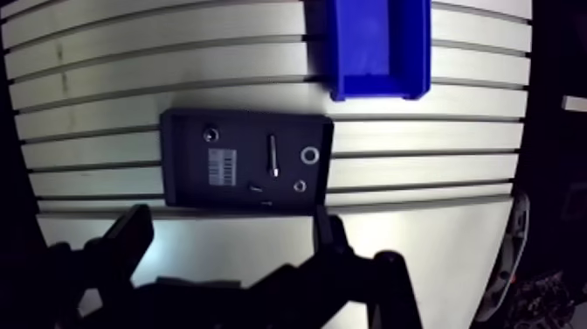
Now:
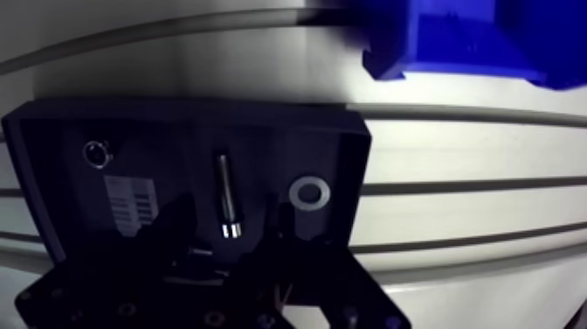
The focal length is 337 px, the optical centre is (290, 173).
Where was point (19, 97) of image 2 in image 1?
[159, 107]
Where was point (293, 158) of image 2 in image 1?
[302, 138]
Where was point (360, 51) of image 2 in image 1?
[329, 91]
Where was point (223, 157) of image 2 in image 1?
[272, 136]
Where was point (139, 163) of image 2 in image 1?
[230, 141]
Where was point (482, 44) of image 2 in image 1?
[378, 85]
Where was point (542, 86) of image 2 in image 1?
[408, 99]
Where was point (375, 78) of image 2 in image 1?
[334, 102]
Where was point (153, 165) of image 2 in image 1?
[237, 142]
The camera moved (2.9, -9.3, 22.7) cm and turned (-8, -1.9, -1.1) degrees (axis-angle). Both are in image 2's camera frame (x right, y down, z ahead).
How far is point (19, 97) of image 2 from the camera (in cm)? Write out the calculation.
Same point in image 1: (159, 107)
Lens distortion: too large to triangulate
Estimated depth ≈ 16.6 cm
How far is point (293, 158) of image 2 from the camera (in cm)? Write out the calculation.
Same point in image 1: (302, 138)
Lens distortion: small
Corrected for the turn = (302, 138) rotated by (8, 1.9, 1.1) degrees = (315, 90)
Parallax in y = 90 - 158 = -68 px
Pixels from centre = 90 - 173 = -83 px
Depth = (focal length × move down - pixels from centre × move ahead) / parallax = (337 × (-9.3) - (-83) × 22.7) / (-68) = (-3134.1 - (-1884.1)) / (-68) = -1250 / (-68) = 18.4 cm
